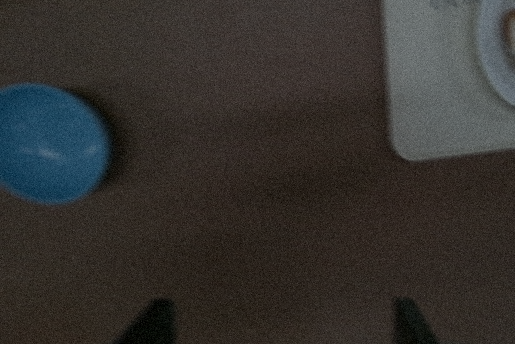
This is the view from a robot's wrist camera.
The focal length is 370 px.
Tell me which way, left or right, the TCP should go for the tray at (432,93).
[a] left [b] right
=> b
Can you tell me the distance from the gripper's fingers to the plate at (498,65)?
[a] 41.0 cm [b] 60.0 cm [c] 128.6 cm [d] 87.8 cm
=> a
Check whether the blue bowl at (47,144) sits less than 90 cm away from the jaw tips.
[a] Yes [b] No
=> a
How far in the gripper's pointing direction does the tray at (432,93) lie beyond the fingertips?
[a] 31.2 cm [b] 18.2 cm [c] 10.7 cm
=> a
